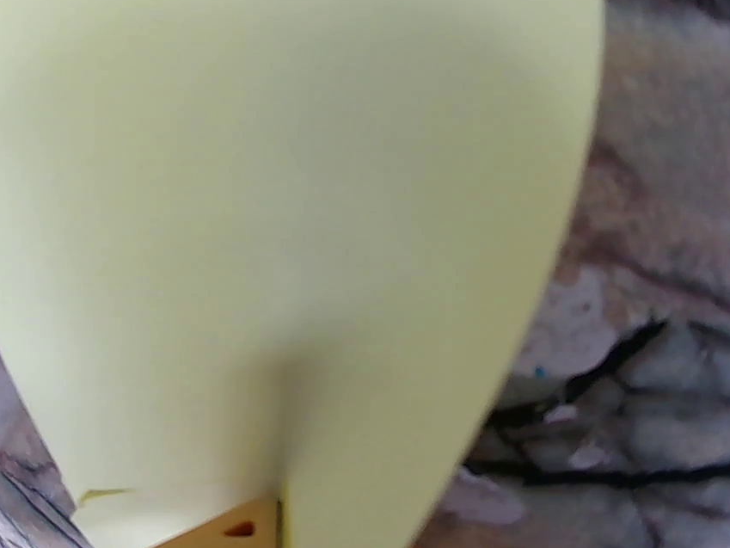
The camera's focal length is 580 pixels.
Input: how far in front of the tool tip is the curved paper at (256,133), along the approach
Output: Around 0.7 inches.
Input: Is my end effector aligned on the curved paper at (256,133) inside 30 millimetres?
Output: No.
